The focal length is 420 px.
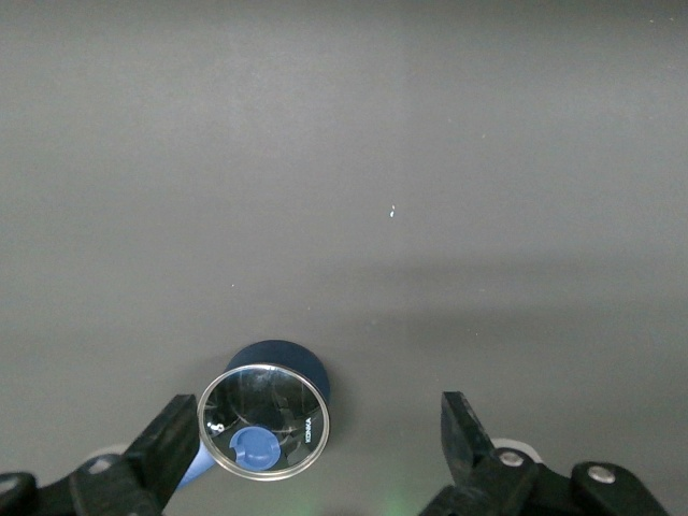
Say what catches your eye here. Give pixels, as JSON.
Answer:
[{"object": "glass lid", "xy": [260, 420]}]

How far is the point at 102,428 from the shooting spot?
637mm

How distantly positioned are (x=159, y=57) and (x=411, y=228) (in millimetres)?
380

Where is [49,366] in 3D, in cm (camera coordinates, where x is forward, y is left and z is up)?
(61.3, 44.1, -15.4)

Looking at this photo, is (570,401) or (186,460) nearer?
(186,460)

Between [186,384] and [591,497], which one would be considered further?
[186,384]

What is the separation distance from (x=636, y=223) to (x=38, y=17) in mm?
793

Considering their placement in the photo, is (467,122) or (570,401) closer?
(467,122)

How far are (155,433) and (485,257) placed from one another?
0.51 m

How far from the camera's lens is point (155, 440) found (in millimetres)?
119

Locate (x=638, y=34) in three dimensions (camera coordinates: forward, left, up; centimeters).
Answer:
(48.9, -34.3, 26.9)

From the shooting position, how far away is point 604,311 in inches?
22.65

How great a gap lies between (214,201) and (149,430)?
0.46m

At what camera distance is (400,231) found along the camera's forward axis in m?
0.55

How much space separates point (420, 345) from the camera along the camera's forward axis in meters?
0.59

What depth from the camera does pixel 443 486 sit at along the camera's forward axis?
0.65 m

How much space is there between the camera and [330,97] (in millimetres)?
515

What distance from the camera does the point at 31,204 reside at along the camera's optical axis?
0.55m
